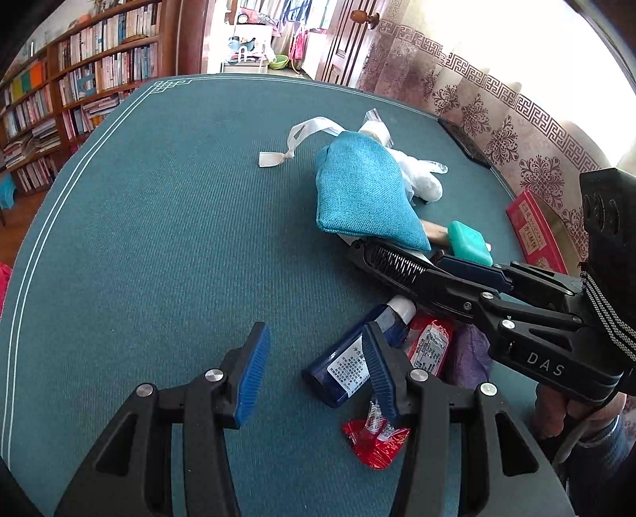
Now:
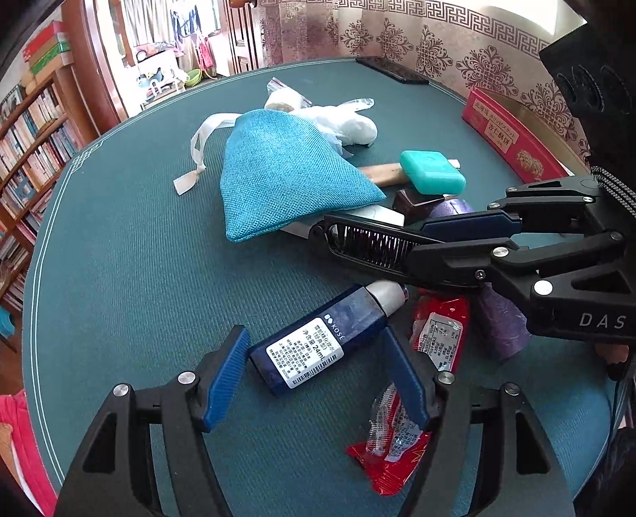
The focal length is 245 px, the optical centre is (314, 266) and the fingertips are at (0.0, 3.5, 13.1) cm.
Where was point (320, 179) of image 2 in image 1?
[396, 214]
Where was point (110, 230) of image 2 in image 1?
[177, 164]
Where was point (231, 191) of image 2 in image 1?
[330, 189]
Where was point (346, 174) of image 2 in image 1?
[412, 219]
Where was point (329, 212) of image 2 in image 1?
[392, 242]
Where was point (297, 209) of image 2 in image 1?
[375, 228]
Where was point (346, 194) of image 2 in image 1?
[408, 234]
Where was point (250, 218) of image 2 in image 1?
[340, 218]
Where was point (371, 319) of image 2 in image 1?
[387, 324]
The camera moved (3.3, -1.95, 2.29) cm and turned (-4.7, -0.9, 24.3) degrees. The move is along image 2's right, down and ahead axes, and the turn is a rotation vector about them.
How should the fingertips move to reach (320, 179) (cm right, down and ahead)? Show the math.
Match in image 1: (396, 214)
Lens distortion: too large to triangulate
Depth: about 12.8 cm
Right of the camera: about 0.3 cm
Down from the camera: about -4.7 cm
Offset = (right, down, depth) - fingertips = (0.3, -4.7, 12.8) - (0.0, 3.5, 13.1) = (0.3, -8.2, -0.3) cm
If I closed now, would that point be between the fingertips? no
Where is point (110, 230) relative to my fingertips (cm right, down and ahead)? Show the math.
Match in image 1: (177, 164)
Lens distortion: too large to triangulate
Depth: about 17.2 cm
Right of the camera: about -19.5 cm
Down from the camera: about -3.4 cm
Offset = (right, down, depth) - fingertips = (-19.5, -3.4, 17.2) - (0.0, 3.5, 13.1) = (-19.5, -6.9, 4.1) cm
If I closed now, would that point be between the fingertips? no
